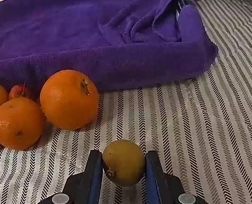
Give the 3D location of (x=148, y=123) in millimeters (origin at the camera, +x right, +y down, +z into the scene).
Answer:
(16, 15, 157)

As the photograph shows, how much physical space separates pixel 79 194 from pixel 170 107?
0.106m

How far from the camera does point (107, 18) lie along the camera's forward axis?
258 mm

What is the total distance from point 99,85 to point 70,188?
0.107m

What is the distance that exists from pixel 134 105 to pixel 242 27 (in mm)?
180

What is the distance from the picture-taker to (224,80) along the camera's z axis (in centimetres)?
17.9

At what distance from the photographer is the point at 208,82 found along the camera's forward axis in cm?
17.9

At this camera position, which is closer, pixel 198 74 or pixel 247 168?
pixel 247 168

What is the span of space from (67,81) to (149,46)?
2.53 inches

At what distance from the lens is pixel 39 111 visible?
5.96 inches

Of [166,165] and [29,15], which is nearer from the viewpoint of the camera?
[166,165]

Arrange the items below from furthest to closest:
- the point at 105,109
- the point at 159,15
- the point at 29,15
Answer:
the point at 29,15
the point at 159,15
the point at 105,109

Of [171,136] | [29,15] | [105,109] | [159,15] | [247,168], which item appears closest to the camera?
[247,168]

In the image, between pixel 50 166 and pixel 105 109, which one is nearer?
pixel 50 166

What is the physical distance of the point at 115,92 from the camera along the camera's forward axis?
184mm

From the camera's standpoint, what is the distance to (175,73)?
0.169 meters

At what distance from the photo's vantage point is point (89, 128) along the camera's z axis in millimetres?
159

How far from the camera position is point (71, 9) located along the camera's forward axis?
301mm

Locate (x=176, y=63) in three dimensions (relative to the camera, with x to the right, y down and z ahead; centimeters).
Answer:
(3.8, -3.0, 16.4)

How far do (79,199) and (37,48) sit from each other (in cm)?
21.3

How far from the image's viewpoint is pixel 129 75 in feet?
0.563

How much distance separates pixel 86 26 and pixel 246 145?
21.8 centimetres

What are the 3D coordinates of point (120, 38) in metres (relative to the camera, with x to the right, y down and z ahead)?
(-0.006, -0.066, 0.224)
